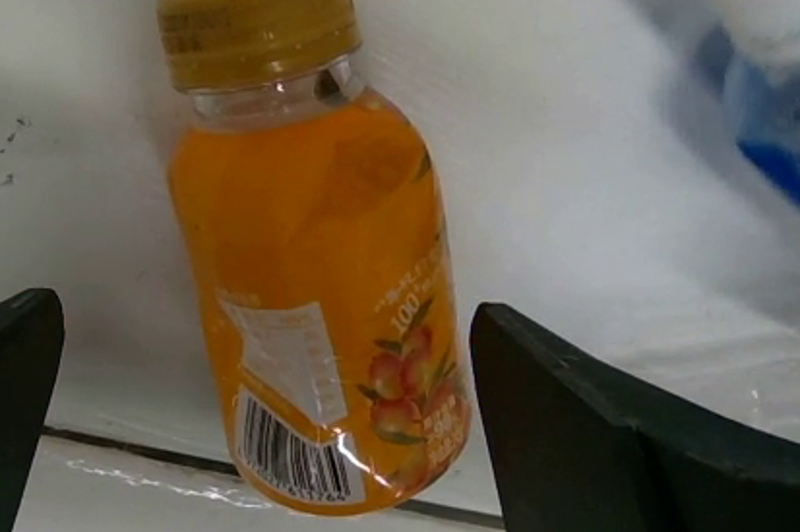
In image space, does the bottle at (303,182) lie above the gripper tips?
yes

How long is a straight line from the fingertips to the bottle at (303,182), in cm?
2.7

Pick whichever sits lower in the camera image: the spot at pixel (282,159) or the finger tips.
the finger tips

